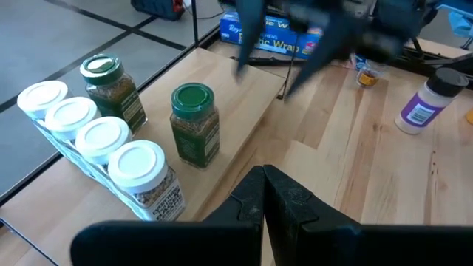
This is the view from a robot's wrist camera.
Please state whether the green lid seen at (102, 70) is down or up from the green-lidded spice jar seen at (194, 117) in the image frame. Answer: up
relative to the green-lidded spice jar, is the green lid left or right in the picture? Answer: left
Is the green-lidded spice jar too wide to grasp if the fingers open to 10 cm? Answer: no
